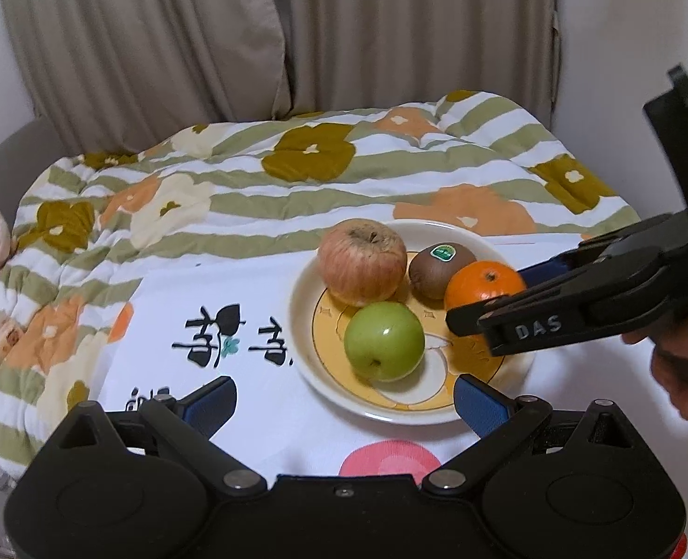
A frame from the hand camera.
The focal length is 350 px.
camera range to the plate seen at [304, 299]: 0.29 metres.
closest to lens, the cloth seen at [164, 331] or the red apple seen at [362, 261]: The red apple.
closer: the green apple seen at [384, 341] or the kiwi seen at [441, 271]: The green apple.
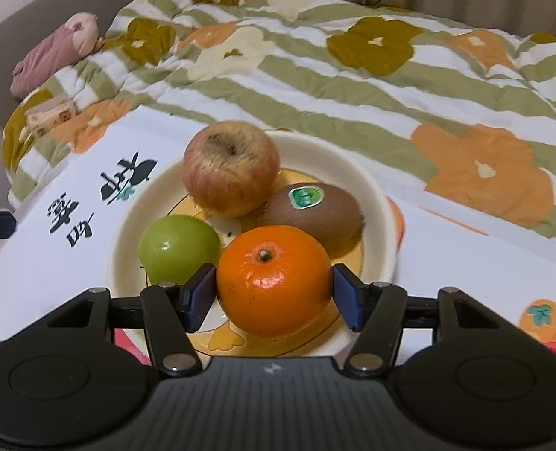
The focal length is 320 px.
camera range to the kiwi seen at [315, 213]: 0.20 metres.
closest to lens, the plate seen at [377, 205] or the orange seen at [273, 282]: The orange.
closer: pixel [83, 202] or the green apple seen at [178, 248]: The green apple seen at [178, 248].
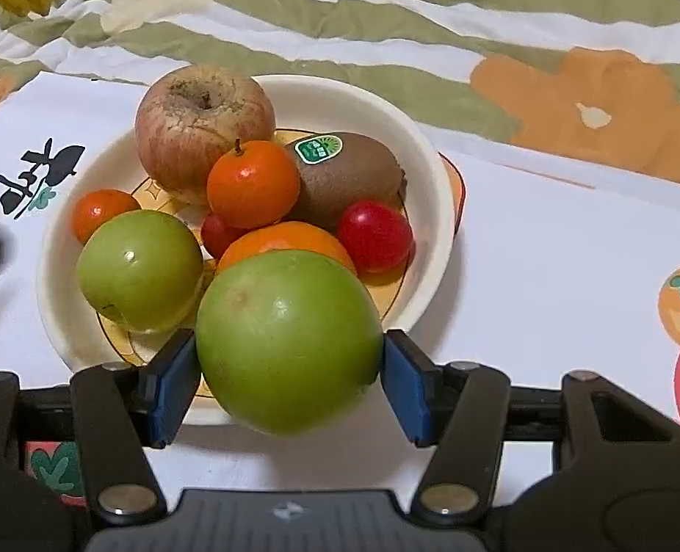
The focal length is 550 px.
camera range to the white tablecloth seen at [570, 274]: 0.24 metres.
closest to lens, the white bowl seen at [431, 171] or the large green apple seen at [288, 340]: The large green apple.
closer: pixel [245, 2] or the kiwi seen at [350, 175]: The kiwi seen at [350, 175].
